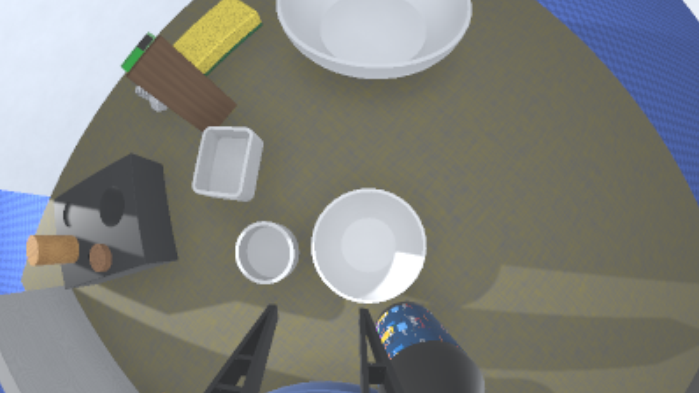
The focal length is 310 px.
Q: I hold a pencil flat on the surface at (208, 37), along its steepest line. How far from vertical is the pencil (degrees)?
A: 89
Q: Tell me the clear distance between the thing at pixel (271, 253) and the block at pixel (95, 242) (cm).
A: 8.9
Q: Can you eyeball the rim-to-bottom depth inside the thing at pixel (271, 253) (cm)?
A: 2.3
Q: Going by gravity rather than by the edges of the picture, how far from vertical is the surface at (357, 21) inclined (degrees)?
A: 90
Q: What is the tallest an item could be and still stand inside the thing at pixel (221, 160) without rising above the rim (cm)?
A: 3.1
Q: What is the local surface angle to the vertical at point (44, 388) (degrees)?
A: 0
